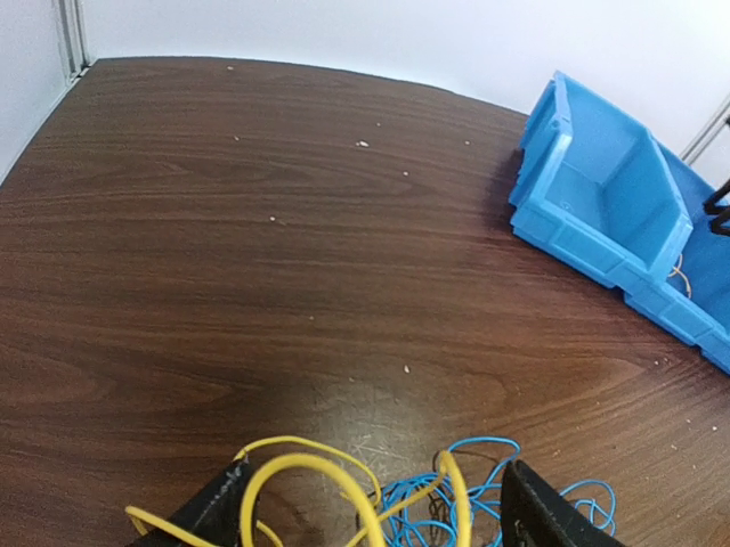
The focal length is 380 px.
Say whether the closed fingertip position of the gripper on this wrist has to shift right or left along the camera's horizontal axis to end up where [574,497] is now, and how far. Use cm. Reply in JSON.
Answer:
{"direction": "right", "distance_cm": 14.3}

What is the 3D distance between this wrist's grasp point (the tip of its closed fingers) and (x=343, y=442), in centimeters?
12.7

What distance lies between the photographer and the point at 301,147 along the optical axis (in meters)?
0.347

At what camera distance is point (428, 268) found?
30.4 cm

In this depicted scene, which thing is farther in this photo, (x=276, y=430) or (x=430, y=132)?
(x=430, y=132)

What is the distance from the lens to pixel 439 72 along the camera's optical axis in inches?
20.24

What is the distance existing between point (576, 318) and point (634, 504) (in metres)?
0.176

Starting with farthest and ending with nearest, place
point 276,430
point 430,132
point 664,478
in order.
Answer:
point 430,132 > point 664,478 > point 276,430

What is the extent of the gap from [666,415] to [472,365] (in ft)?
0.747

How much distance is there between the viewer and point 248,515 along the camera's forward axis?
8.4 cm

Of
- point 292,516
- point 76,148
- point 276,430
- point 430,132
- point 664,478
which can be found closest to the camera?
point 292,516

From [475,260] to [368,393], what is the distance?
0.156 m

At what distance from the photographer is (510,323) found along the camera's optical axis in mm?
296

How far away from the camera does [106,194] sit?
10.22 inches

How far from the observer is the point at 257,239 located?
0.904ft

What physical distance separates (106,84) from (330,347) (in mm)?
416

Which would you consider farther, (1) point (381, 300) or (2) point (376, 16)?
(2) point (376, 16)

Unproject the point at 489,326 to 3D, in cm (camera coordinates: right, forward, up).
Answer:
(9.0, 28.8, -3.2)

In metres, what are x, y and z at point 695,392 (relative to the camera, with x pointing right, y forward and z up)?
(0.359, 0.315, -0.121)

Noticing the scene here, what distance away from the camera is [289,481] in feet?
0.627

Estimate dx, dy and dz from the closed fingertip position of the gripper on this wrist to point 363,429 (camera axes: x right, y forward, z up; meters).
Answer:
(-0.008, 0.127, -0.034)

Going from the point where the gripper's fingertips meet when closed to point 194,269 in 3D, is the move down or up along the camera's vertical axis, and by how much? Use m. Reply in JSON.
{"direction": "up", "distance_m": 0.064}

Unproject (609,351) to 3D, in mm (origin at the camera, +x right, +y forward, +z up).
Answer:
(220, 309, -62)

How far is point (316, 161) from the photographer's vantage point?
1.118 feet

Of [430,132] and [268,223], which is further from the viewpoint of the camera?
[430,132]

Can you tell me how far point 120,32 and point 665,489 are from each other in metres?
0.824

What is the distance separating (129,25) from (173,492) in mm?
559
